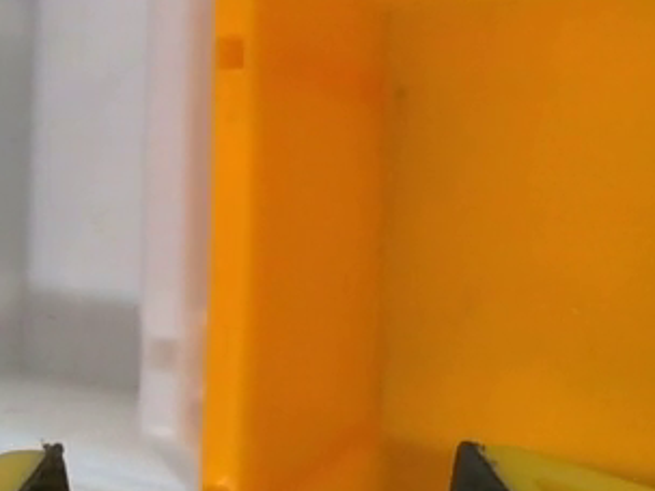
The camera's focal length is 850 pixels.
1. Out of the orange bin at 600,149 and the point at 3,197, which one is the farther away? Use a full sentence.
Of the orange bin at 600,149 and the point at 3,197, the more remote from the camera is the point at 3,197.
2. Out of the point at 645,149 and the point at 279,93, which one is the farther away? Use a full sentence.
Of the point at 645,149 and the point at 279,93, the more remote from the camera is the point at 645,149.
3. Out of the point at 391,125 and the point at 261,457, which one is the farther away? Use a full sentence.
Of the point at 391,125 and the point at 261,457, the more remote from the camera is the point at 391,125.
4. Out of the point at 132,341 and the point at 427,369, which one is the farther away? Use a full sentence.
Of the point at 132,341 and the point at 427,369, the more remote from the camera is the point at 132,341.
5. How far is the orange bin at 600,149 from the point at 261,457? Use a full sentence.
The distance separating the orange bin at 600,149 and the point at 261,457 is roughly 0.110 metres.
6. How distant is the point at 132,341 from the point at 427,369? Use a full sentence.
The distance of the point at 427,369 from the point at 132,341 is about 0.094 metres.
